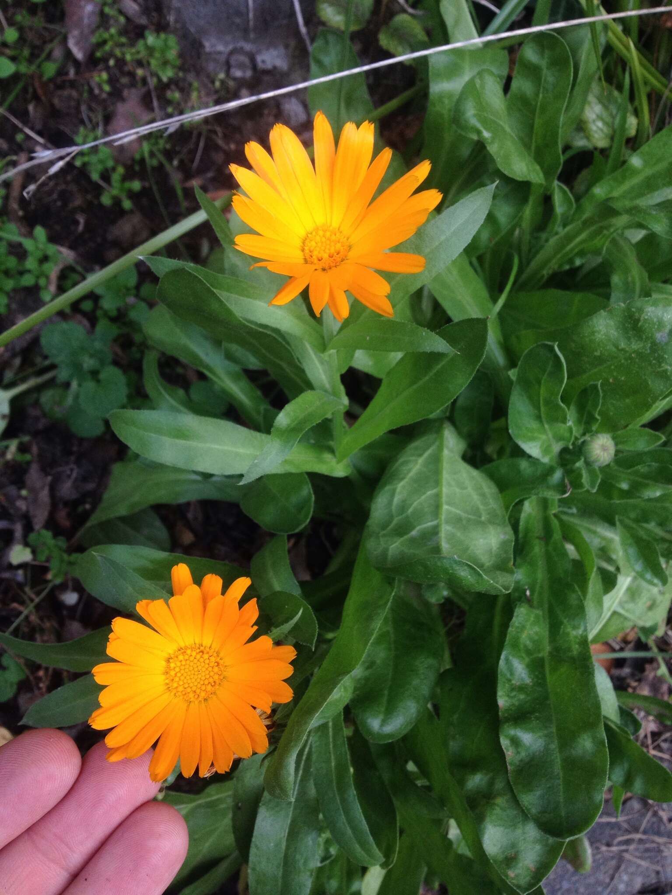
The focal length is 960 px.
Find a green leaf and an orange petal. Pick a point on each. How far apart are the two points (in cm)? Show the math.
Green leaf: at (551, 688), depth ≈ 27.6 cm
Orange petal: at (324, 158), depth ≈ 23.9 cm
Difference across the image ≈ 15.6 cm
Depth difference = 27.6 − 23.9 = 3.7 cm
Straight-line distance = √(difference across the image² + depth difference²) = √(15.6² + 3.7²) = 16.0 cm
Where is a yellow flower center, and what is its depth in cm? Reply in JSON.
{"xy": [194, 672], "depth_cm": 26.5}
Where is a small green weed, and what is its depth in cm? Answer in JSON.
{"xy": [52, 553], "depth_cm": 36.6}
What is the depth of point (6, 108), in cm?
37.7
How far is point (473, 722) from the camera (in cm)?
28.1
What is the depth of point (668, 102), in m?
0.340
